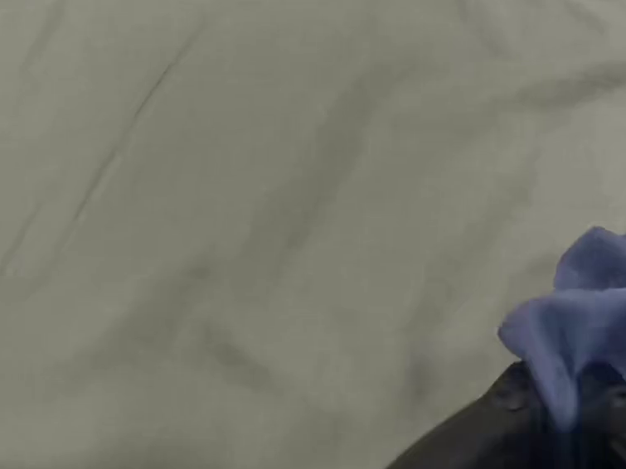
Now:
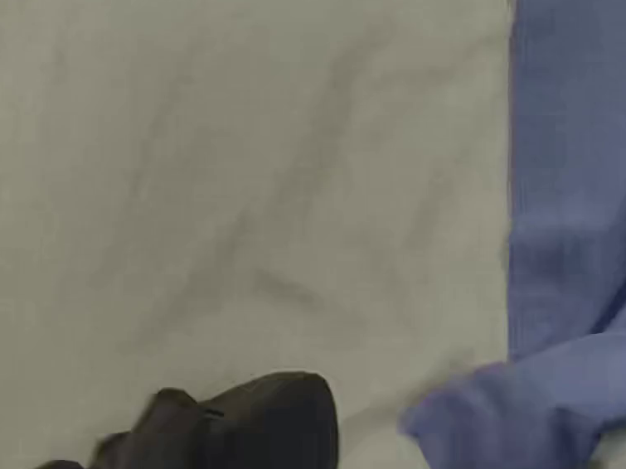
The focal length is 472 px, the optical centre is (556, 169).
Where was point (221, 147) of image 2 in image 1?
[204, 166]
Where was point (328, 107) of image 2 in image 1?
[333, 144]
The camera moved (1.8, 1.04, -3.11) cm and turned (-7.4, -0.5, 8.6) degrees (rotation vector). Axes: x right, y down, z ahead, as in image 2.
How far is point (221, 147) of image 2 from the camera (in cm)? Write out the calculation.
Match in image 1: (204, 166)
Lens distortion: too large to triangulate
Depth ≈ 20.1 cm
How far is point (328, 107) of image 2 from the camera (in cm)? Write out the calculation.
Match in image 1: (333, 144)
Lens distortion: too large to triangulate
Depth ≈ 21.9 cm
